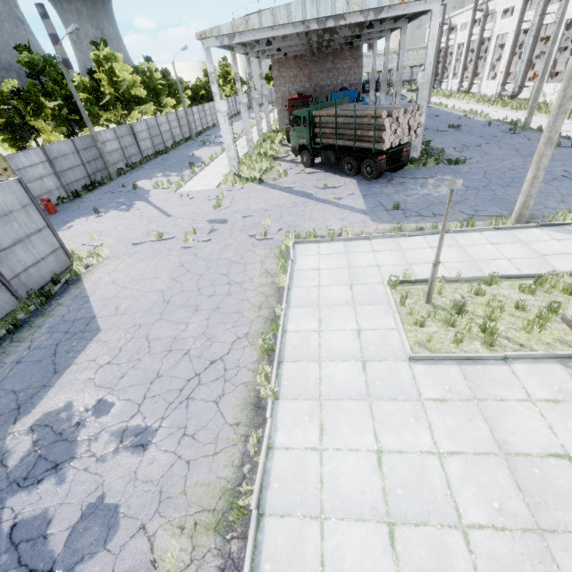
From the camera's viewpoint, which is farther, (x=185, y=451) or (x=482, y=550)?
(x=185, y=451)

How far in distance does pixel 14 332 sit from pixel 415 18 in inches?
1117

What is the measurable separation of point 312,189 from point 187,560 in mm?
16388

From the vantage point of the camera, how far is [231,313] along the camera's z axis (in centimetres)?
864

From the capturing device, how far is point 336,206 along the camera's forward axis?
1452 centimetres

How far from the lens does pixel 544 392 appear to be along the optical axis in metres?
5.54

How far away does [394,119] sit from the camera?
585 inches

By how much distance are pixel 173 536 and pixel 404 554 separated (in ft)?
11.2

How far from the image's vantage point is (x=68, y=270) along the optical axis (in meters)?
12.3

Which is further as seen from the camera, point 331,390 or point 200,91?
point 200,91

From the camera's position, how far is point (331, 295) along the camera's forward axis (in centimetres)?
875

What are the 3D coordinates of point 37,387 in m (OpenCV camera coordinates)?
(-6.24, 2.55, 7.19)

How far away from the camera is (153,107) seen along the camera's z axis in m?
41.0

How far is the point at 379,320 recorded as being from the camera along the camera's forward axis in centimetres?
765

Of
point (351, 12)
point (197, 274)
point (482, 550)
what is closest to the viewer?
point (482, 550)

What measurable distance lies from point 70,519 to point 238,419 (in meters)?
3.07

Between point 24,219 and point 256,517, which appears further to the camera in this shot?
point 24,219

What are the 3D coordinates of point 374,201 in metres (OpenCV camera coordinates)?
(4.47, -4.25, 14.39)

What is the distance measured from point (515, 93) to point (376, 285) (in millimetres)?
41993

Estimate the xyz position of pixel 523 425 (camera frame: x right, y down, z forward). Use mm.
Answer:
(4236, 2497, 5105)

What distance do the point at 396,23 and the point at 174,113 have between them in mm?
30349

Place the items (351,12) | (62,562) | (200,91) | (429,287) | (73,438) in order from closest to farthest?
(62,562) < (73,438) < (429,287) < (351,12) < (200,91)

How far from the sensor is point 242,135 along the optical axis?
126 ft
